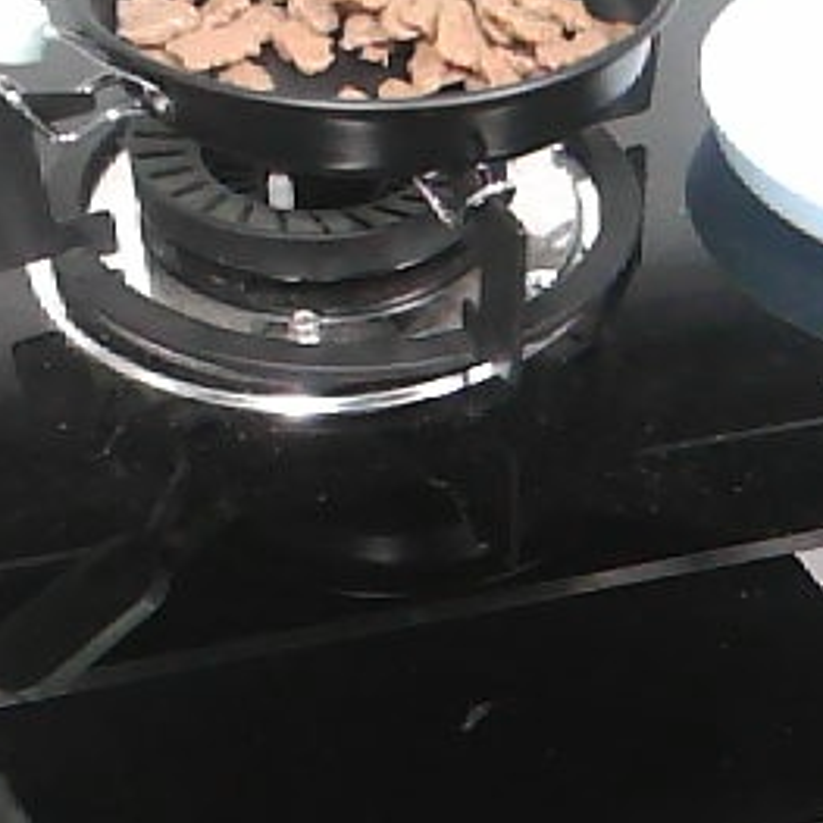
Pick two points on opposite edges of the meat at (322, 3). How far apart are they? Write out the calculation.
Real size: about 13.1 cm
Edges: (117, 3), (586, 3)
Size in the image = 586 - 117 = 469 px
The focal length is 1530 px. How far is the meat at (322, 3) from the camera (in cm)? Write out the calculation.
Depth = focal length * real size / size in the image = 1530 * 13.1 / 469 = 42.7 cm
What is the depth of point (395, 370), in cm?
40.8
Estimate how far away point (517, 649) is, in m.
0.358
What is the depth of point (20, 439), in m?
0.406
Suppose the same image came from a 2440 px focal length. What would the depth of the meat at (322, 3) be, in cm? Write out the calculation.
Depth = focal length * real size / size in the image = 2440 * 13.1 / 469 = 68.2 cm
